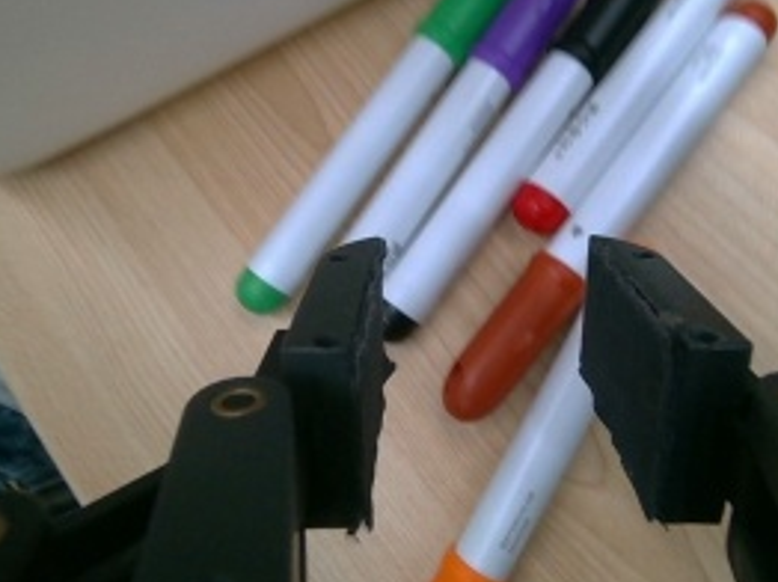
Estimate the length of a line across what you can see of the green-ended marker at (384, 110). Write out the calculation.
Actual span ≈ 1.4 cm
Endpoints: (369, 99), (410, 129)
Apparent span = √((410 − 369)² + (129 − 99)²) = 51 px
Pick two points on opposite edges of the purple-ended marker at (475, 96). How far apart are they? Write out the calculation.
Actual span ≈ 1.5 cm
Endpoints: (452, 80), (498, 113)
Apparent span = √((498 − 452)² + (113 − 80)²) = 57 px
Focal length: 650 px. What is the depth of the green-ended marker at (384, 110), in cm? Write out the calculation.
Depth = focal length × actual span ÷ apparent span = 650 × 1.4 ÷ 51 = 17.8 cm
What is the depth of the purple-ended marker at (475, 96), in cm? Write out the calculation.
Depth = focal length × actual span ÷ apparent span = 650 × 1.5 ÷ 57 = 17.1 cm
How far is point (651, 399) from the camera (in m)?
0.076
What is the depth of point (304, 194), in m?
0.175
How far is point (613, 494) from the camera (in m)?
0.162
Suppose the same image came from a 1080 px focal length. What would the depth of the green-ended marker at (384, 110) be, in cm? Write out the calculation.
Depth = focal length × actual span ÷ apparent span = 1080 × 1.4 ÷ 51 = 29.6 cm
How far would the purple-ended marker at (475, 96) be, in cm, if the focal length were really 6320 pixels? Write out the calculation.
Depth = focal length × actual span ÷ apparent span = 6320 × 1.5 ÷ 57 = 166.3 cm
